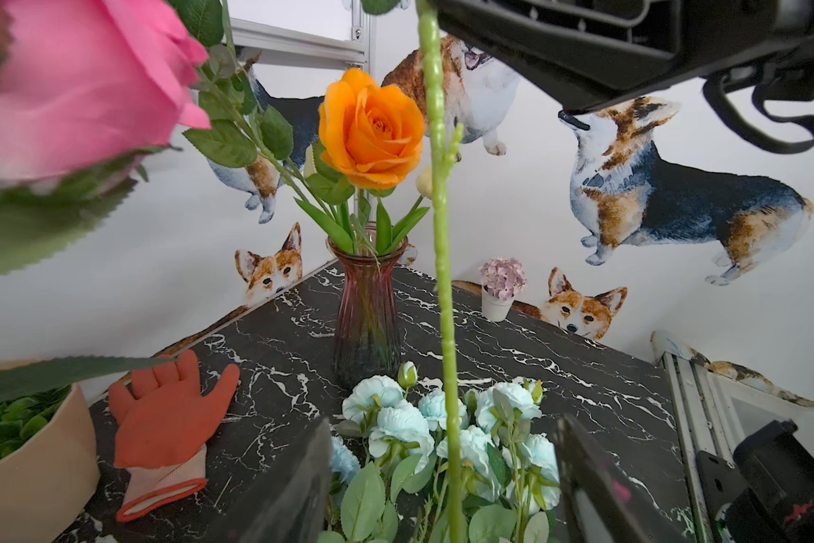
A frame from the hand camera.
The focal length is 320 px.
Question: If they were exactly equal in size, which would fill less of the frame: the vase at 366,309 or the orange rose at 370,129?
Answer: The vase

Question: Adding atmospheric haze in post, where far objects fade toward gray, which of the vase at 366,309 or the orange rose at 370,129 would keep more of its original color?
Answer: The orange rose

